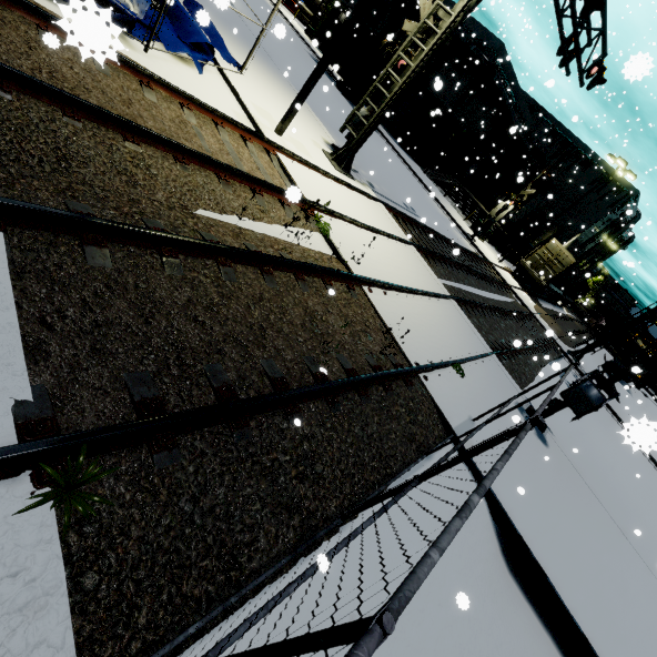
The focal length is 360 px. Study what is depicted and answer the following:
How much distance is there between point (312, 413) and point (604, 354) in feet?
206

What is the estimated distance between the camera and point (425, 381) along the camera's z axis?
6369 mm

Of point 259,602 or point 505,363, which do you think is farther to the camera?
point 505,363

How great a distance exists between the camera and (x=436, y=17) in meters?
30.4

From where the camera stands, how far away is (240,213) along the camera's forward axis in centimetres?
595

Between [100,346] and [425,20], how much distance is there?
1178 centimetres

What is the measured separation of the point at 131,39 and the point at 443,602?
11.0 metres

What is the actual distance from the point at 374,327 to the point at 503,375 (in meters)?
5.45

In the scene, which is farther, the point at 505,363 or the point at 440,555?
the point at 505,363

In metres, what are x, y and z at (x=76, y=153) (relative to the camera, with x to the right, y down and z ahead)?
(-2.90, -2.02, 4.17)

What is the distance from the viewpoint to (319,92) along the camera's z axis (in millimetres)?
21656

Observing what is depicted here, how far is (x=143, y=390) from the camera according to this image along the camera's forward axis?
2.89 m

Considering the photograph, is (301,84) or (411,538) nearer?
(411,538)

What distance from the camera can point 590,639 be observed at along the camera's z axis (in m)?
4.85

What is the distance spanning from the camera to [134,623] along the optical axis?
6.96 ft

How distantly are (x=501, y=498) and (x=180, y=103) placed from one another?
8.99 meters

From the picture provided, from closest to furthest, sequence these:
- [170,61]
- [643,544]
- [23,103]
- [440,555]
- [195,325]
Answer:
[440,555], [195,325], [23,103], [170,61], [643,544]

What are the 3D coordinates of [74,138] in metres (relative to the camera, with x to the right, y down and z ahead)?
(-2.98, -2.24, 4.26)

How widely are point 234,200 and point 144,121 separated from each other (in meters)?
1.71

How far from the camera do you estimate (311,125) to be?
13.1 metres

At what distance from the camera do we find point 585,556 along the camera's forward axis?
6.32 m

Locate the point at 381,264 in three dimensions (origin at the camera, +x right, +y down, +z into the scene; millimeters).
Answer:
(1317, -1574, 8708)

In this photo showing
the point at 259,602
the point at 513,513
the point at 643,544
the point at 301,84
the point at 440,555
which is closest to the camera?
the point at 440,555
